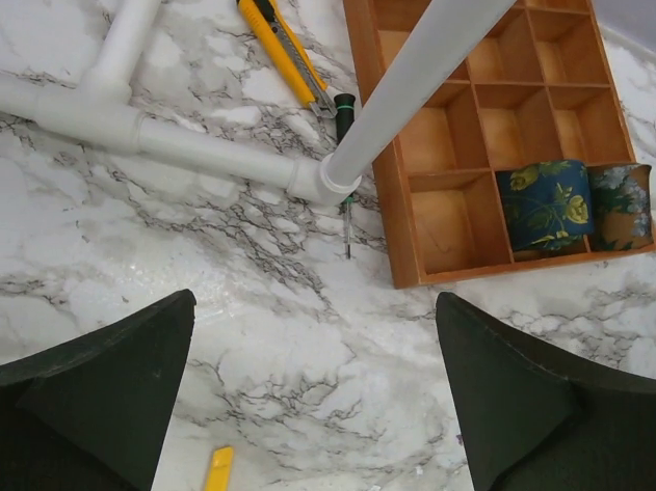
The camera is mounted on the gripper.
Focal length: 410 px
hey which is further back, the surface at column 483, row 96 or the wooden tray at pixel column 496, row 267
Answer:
The surface at column 483, row 96 lies farther out.
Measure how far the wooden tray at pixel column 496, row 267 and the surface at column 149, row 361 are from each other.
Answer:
roughly 288 millimeters
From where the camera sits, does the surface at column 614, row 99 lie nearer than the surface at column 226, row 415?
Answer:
Nope
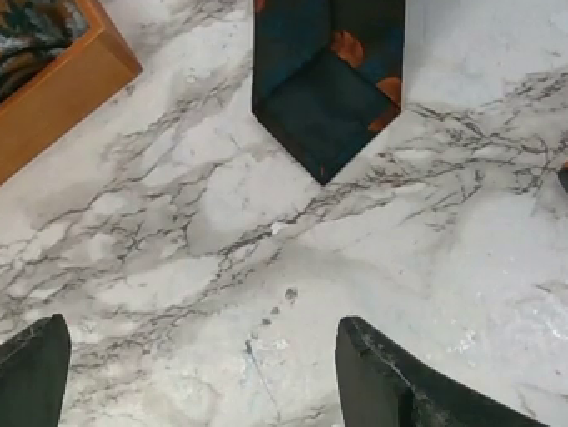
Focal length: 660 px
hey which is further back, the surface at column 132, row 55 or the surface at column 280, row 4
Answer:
The surface at column 132, row 55 lies farther out.
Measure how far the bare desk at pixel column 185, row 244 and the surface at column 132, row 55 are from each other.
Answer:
roughly 120 millimeters
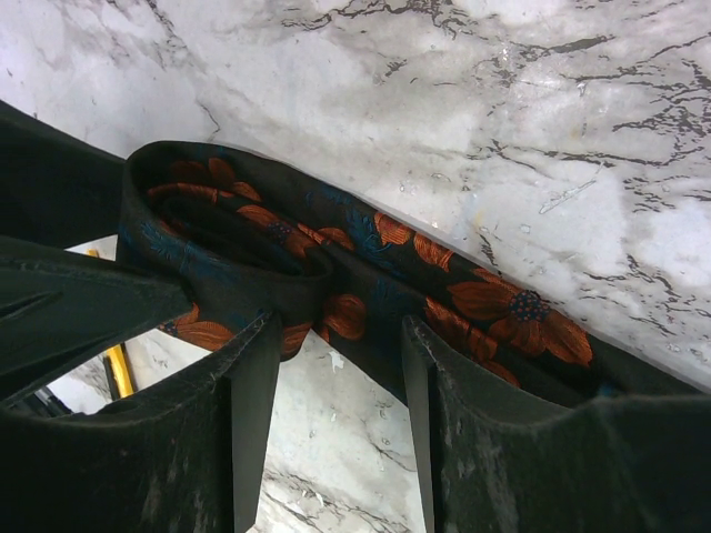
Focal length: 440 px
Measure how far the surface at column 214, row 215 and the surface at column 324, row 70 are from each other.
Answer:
roughly 66 millimeters
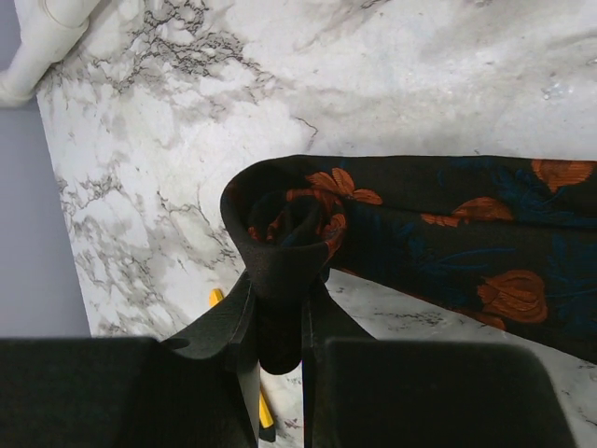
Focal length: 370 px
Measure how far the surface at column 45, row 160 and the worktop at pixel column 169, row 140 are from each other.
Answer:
roughly 319 millimeters
